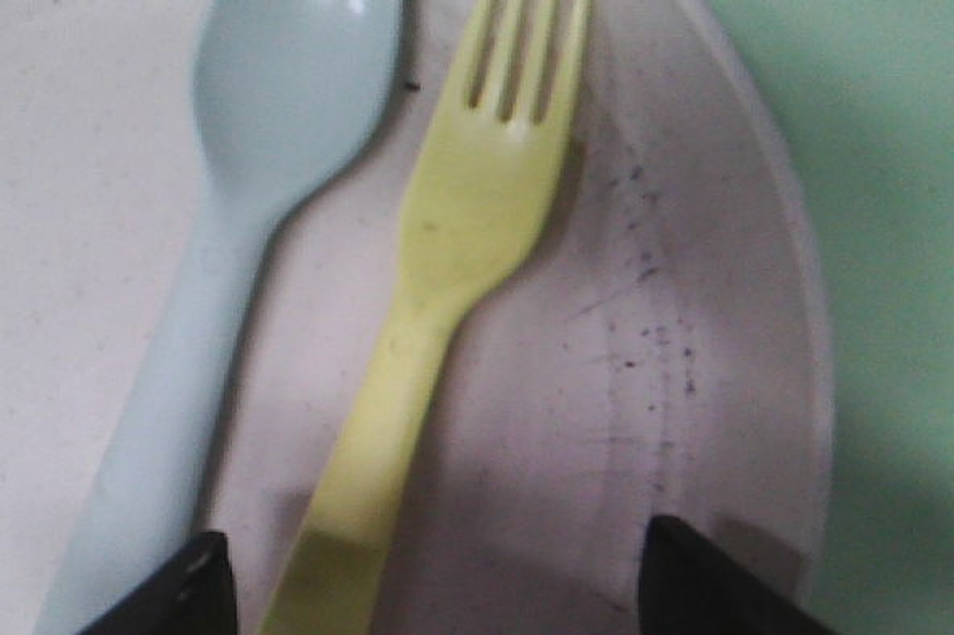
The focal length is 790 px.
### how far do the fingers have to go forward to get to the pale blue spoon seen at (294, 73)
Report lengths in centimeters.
3.9

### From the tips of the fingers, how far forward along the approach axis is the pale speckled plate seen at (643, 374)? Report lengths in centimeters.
3.2

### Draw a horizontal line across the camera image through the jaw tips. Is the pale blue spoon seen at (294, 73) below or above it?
above

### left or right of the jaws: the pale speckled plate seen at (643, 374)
right

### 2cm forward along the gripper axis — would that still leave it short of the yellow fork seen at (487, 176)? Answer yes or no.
yes

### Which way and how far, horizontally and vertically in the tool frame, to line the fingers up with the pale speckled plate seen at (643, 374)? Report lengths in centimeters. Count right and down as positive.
[+3.3, -2.1]

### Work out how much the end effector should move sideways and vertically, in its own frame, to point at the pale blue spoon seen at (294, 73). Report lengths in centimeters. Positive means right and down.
[-2.6, -7.0]

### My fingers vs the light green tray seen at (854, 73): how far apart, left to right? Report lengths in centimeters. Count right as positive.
+7.1

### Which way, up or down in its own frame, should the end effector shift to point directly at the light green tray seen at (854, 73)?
up

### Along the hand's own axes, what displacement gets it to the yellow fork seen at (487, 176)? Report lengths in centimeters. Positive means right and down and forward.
[+0.5, -5.5, +3.3]

